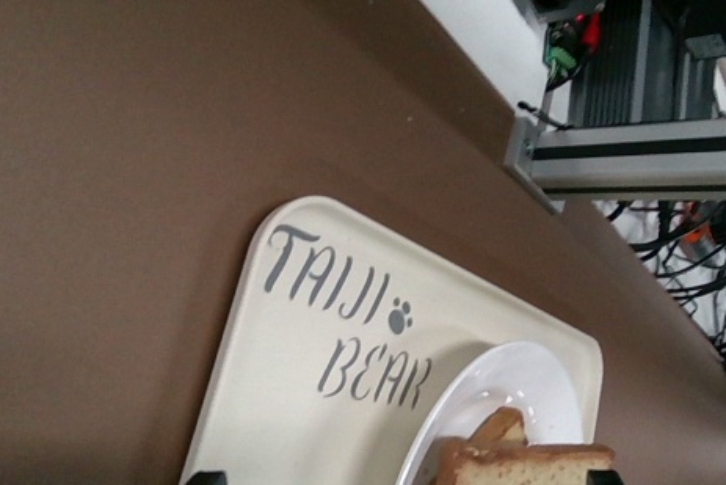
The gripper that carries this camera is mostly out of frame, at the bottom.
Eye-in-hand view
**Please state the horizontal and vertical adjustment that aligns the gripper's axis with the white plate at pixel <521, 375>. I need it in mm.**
The gripper should go 58 millimeters right and 36 millimeters down.

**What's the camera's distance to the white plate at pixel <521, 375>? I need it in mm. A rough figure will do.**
About 391 millimeters from the camera.

